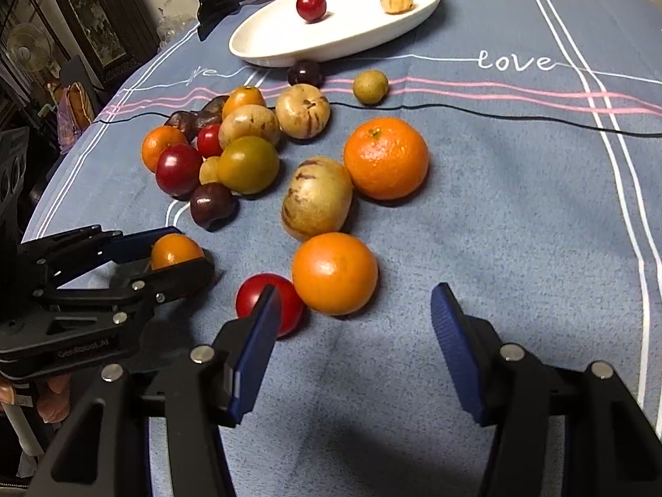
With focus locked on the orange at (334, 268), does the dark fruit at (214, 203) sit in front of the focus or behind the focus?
Behind the focus
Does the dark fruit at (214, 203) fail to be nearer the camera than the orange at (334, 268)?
Yes
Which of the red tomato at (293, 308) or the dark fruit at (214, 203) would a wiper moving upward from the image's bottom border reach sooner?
The red tomato
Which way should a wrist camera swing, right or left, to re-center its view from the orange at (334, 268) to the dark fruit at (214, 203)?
Left
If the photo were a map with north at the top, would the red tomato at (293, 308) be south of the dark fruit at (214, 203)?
Yes
